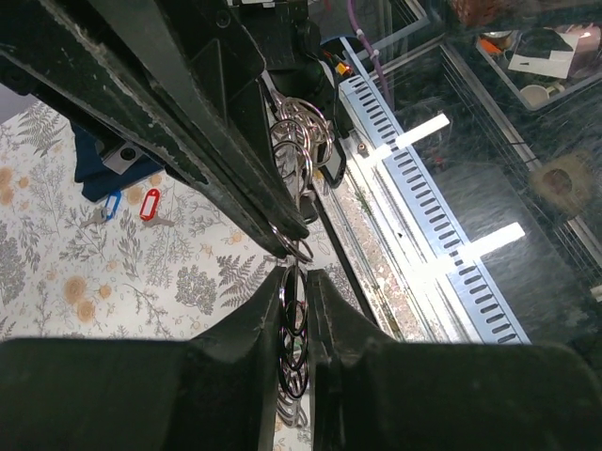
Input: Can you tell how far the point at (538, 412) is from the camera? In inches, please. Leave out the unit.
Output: 1.2
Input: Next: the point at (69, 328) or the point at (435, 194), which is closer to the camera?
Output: point at (435, 194)
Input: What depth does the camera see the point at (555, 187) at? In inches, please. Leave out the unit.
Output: 15.2
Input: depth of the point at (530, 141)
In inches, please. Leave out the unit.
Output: 16.0
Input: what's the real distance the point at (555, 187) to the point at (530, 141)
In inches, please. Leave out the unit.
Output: 2.3
